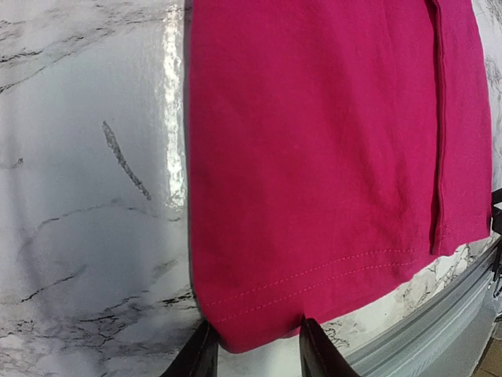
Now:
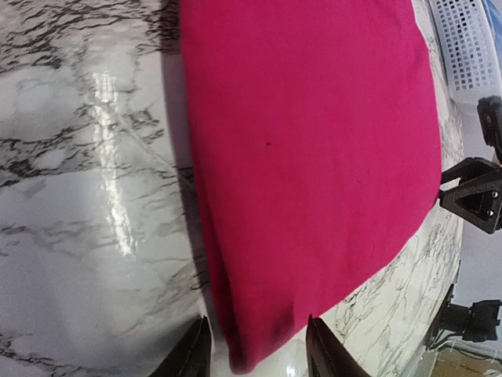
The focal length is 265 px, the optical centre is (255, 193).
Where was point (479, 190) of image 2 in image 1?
out of view
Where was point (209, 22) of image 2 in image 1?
moved
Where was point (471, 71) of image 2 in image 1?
out of view
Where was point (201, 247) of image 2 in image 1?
moved
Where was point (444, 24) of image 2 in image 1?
out of view
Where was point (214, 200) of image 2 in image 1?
moved
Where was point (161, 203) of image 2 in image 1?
moved
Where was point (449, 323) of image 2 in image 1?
out of view
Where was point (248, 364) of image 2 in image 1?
moved
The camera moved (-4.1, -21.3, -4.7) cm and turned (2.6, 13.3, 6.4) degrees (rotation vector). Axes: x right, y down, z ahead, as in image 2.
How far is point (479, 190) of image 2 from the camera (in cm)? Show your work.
Match in image 1: out of view, so can't triangulate
Estimated depth ≈ 20.3 cm
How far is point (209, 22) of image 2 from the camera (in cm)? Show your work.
Match in image 1: it moved, so can't triangulate
Estimated depth ≈ 8.1 cm
